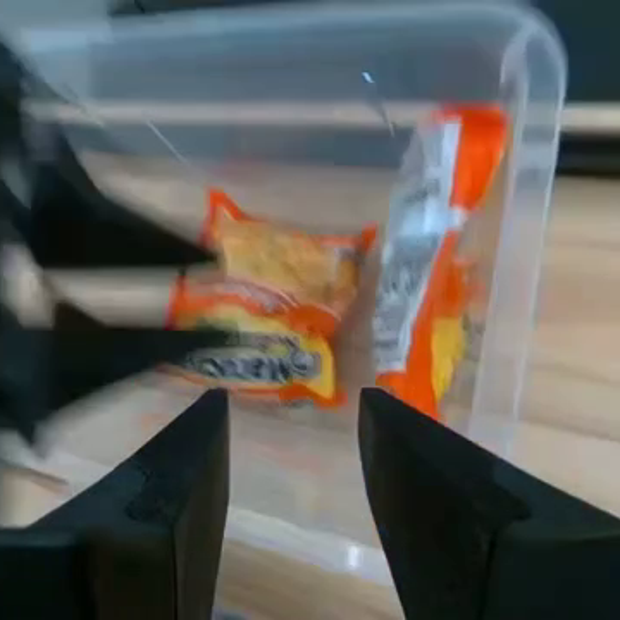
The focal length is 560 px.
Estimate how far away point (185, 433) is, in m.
0.084
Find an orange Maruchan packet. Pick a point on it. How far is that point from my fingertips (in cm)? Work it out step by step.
Where the fingertips would meet: at (301, 410), depth ~ 10.9 cm
Orange Maruchan packet: at (279, 293), depth ~ 30.3 cm
Forward = object depth - fingertip depth = 30.3 - 10.9 = 19.4 cm
Right of the fingertips ~ 0.7 cm
Down from the fingertips ~ -3.0 cm
Distance = sqrt(forward**2 + right**2 + down**2) = sqrt(19.4**2 + 0.7**2 + (-3.0)**2) = 19.6 cm
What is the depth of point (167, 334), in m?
0.200
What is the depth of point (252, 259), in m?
0.308
